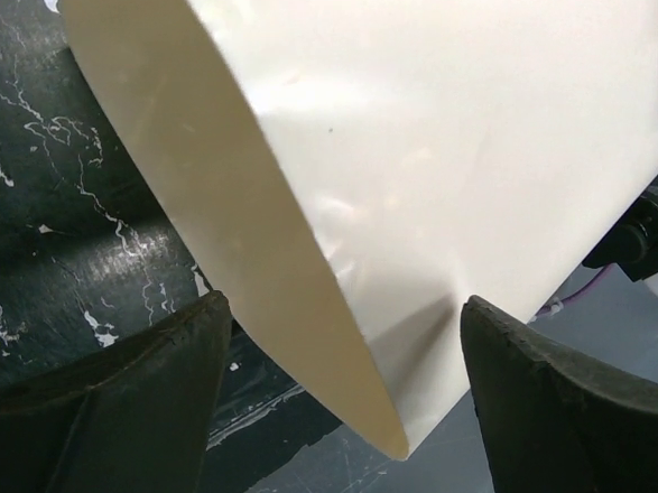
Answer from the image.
> Estimate depth: point x=142, y=285.
about 11.8 inches
> Distance from camera to point x=62, y=389: does it exceed 2 inches?
yes
> How far away does point x=251, y=344 sit from the point where this was shot?
about 13.6 inches
